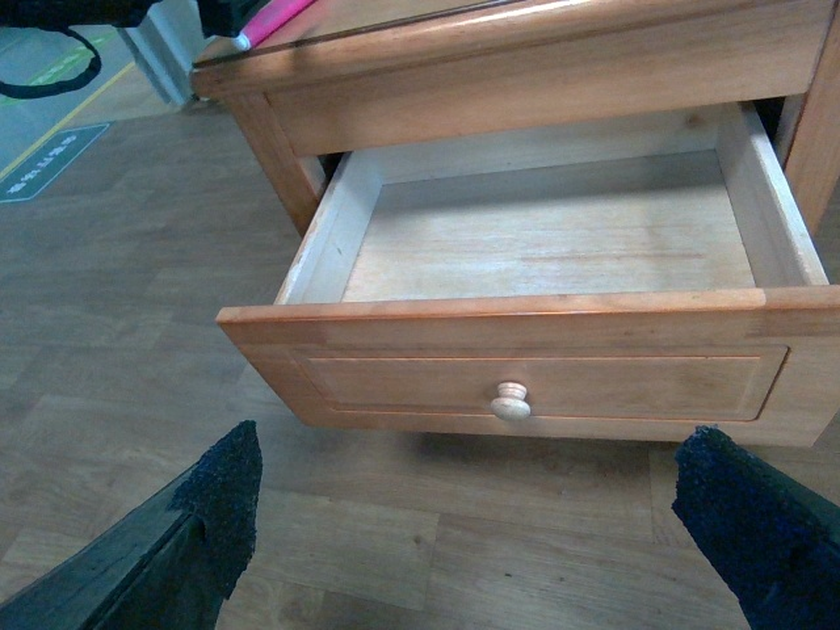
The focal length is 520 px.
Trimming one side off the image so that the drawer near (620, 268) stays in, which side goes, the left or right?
left

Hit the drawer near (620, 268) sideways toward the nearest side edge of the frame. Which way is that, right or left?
right

